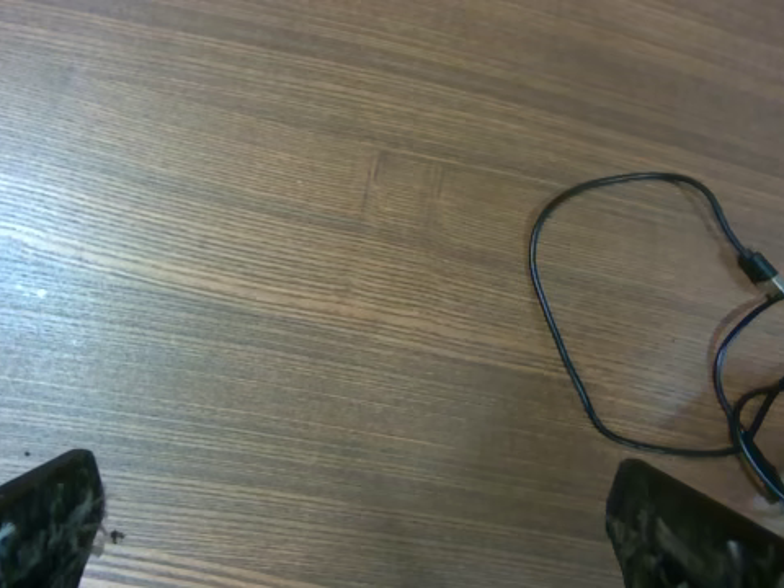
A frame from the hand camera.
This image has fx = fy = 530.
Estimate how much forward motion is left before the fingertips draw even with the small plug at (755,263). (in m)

0.214 meters

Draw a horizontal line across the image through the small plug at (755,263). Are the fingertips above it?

no

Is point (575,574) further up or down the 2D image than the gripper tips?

down

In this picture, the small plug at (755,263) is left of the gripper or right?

right

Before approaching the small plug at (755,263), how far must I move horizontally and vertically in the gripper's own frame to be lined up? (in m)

right 0.231 meters; down 0.046 meters

